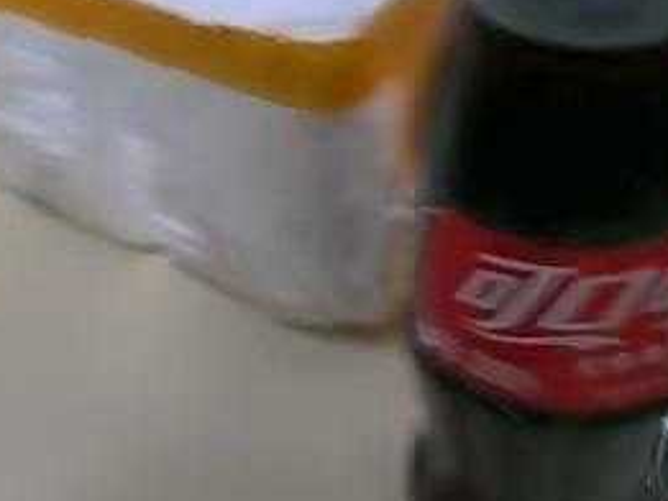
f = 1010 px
Let me know the depth of the point at (469, 466). A rough figure will do.
Answer: 193 millimetres
How far is the point at (290, 308) to the point at (211, 149)? A rough figure will do.
Answer: 53 millimetres
the depth at the point at (16, 172)? A rough figure will do.
Answer: 307 millimetres
At what distance from the camera does the point at (290, 308) appear? A rough figure will do.
Answer: 266 millimetres
Please determine whether the point at (131, 333) is closer to the camera than the point at (211, 149).
Answer: no
